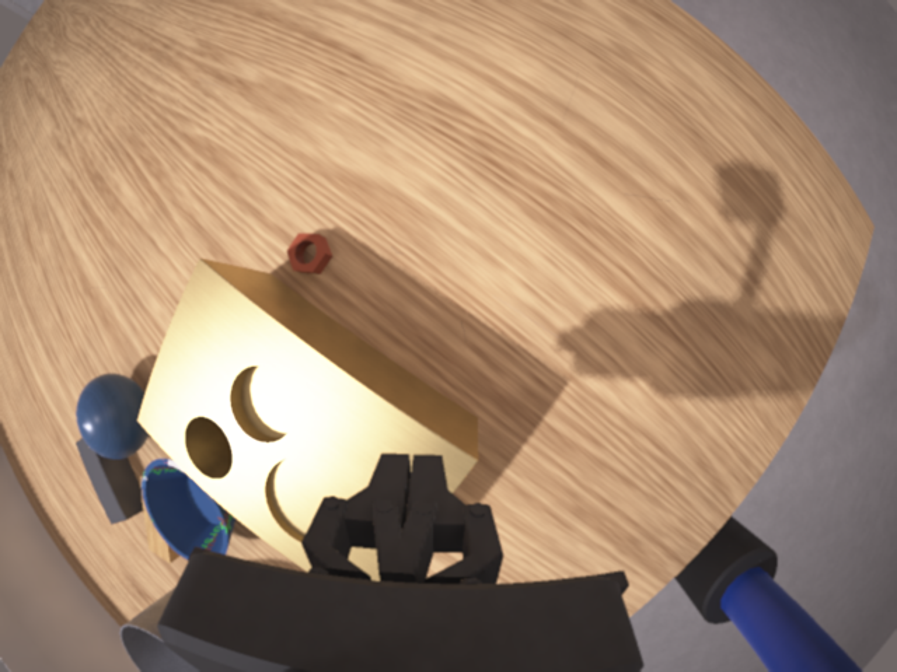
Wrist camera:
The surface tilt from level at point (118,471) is 90 deg.
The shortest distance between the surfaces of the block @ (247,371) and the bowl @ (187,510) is 0.031 metres.
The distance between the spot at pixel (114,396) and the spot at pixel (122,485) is 0.117 metres.
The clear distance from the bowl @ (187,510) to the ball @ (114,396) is 0.021 metres.
